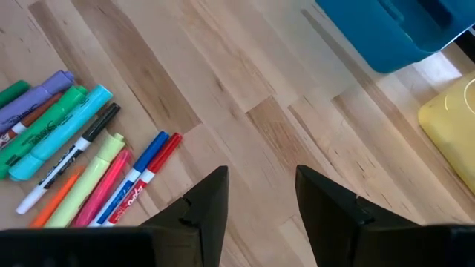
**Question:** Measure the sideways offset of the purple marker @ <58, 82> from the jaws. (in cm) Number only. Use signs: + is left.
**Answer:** +20.5

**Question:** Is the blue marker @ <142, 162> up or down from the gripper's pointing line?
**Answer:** down

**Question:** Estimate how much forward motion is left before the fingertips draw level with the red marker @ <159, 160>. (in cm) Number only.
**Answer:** 12.8

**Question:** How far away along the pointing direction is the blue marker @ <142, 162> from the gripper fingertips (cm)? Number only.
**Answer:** 12.4

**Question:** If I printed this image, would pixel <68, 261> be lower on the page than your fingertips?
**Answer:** yes

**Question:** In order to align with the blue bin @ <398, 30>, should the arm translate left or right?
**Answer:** right

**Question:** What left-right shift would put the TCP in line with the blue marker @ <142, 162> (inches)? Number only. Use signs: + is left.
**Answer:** +4.4

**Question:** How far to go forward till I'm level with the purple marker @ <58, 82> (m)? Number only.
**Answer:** 0.161

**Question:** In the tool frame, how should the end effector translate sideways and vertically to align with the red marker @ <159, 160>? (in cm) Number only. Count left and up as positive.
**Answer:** [+9.5, -5.8]

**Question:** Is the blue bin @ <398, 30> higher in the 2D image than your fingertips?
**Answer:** yes

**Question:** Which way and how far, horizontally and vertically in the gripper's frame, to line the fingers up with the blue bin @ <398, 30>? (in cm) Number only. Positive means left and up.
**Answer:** [-14.2, +6.8]

